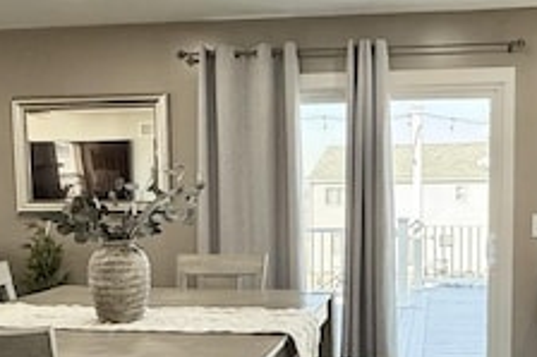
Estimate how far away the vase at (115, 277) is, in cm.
224.2
